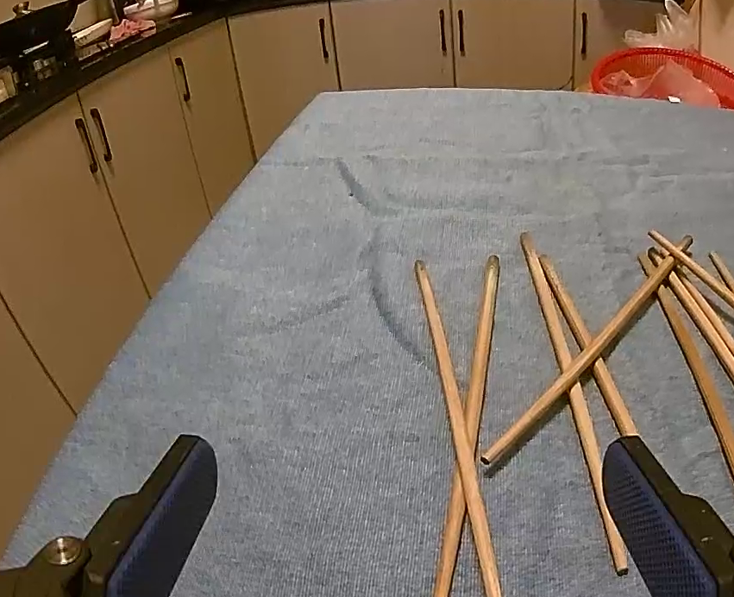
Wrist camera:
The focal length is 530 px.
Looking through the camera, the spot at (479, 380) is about 10.1 inches away.
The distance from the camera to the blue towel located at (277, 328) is 12.2 inches.
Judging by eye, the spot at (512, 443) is 9.0 inches from the camera.
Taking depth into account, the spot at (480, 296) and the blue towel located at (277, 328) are 4.8 inches apart.
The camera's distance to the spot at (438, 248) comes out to 14.1 inches.
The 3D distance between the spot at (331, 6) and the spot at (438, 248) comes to 54.4 inches.
